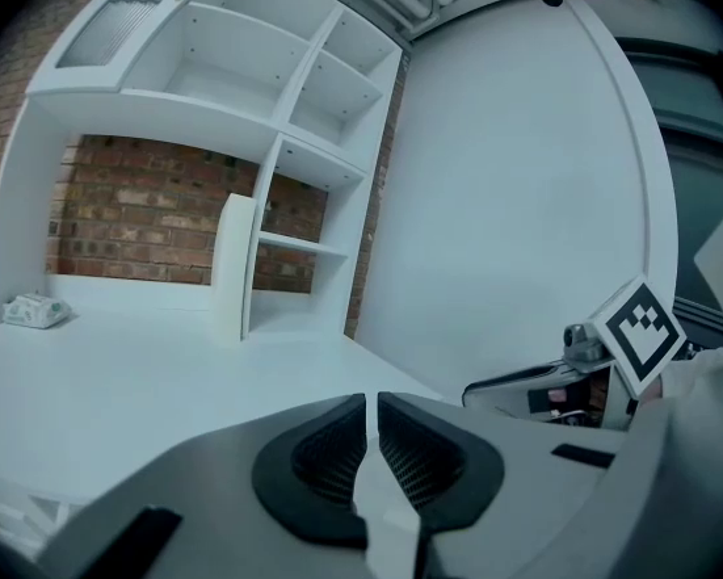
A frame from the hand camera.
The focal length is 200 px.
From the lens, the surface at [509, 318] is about 51.9 cm away.
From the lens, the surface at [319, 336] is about 54.8 cm away.
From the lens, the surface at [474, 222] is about 62.8 cm away.
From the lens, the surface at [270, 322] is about 55.1 cm away.
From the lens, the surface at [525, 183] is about 48.9 cm away.
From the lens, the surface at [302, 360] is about 39.8 cm away.
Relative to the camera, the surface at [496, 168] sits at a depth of 56.2 cm.
